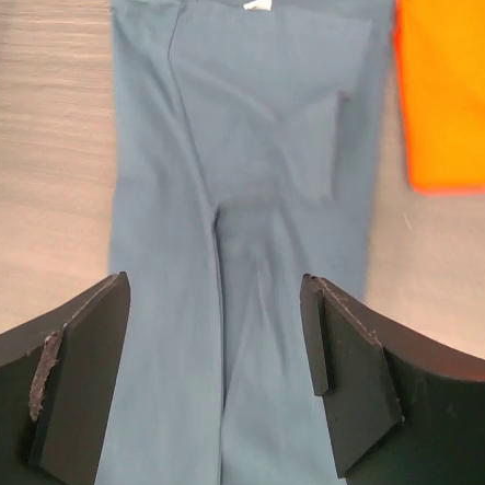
required lateral move for the white label	Right.
left or right from the fingertips to the orange shirt at (482, 38)	Right.
remaining gripper advance to the white label	37.2 centimetres.
the orange shirt at (482, 38) offset from the jaw tips along pointing direction	28.4 centimetres.
